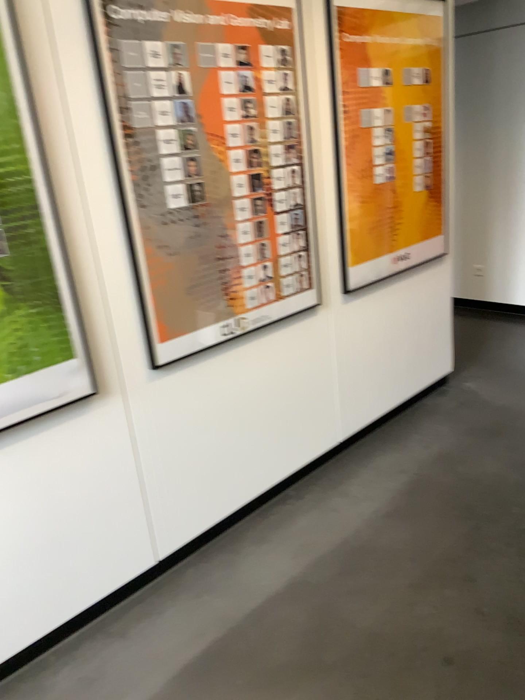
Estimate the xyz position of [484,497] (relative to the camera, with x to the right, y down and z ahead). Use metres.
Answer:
(0.97, 0.68, 2.55)

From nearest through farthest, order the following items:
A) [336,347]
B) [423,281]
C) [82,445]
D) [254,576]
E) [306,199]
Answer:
1. [82,445]
2. [254,576]
3. [306,199]
4. [336,347]
5. [423,281]

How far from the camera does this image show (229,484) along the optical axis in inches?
98.7

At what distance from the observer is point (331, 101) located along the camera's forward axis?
251cm

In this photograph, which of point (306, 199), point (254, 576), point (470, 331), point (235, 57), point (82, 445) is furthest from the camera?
point (470, 331)

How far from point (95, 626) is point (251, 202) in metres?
1.67

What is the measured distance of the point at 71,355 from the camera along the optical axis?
1854 millimetres

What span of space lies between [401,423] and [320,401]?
668 millimetres

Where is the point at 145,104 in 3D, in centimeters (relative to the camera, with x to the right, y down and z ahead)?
(-38, -77, 188)

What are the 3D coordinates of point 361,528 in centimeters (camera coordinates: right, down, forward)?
(42, 78, 245)

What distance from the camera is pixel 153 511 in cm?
223

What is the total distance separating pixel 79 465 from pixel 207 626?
0.72m

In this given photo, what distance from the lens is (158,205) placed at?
1.99 metres

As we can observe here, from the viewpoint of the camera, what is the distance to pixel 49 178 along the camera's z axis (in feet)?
5.67

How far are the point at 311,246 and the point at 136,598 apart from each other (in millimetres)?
1601

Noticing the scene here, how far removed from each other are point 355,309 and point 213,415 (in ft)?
3.23

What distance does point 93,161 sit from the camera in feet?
5.96

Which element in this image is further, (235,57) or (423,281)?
(423,281)

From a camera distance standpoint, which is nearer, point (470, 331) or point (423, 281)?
point (423, 281)

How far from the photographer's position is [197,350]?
224 cm

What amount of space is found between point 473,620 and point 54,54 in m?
2.19

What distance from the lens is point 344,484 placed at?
2.76 metres

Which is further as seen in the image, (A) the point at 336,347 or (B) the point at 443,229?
(B) the point at 443,229
